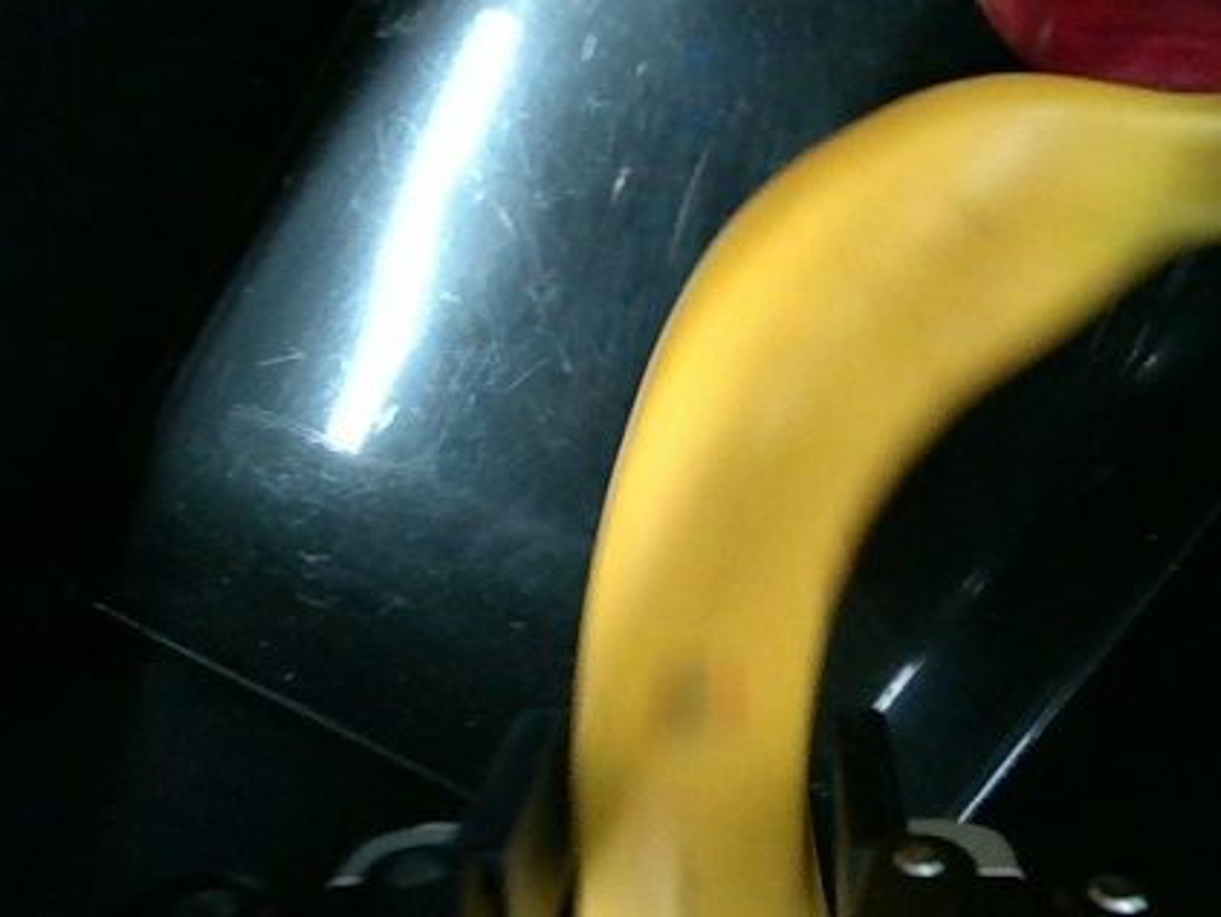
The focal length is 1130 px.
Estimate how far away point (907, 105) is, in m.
0.14
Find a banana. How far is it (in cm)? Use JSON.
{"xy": [979, 215], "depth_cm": 13.2}
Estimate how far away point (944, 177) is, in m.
0.13
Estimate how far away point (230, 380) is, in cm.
24.4
